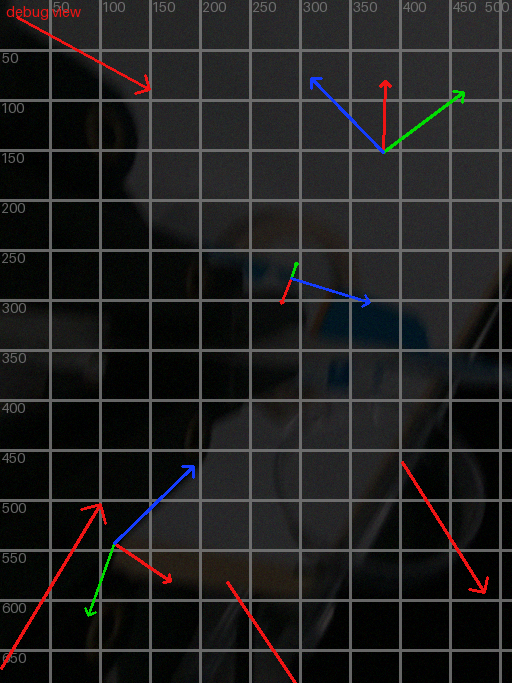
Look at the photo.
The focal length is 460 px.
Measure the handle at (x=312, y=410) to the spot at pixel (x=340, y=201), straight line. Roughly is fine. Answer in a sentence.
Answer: The real-world distance between the handle at (x=312, y=410) and the spot at pixel (x=340, y=201) is approximately 6in.
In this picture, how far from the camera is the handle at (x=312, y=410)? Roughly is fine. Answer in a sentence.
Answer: The camera depth at the handle at (x=312, y=410) is 8in.
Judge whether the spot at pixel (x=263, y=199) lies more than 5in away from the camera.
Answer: yes
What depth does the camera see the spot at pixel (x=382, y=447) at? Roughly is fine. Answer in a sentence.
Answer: The distance between the lens and the spot at pixel (x=382, y=447) is 8in.
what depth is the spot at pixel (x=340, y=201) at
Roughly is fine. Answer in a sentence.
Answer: The z-distance from the camera to the spot at pixel (x=340, y=201) is 12in.
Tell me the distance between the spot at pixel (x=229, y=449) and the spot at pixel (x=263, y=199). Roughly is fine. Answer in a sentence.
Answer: From the spot at pixel (x=229, y=449) to the spot at pixel (x=263, y=199) it is 7in.
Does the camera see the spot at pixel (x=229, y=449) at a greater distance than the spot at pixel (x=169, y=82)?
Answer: yes
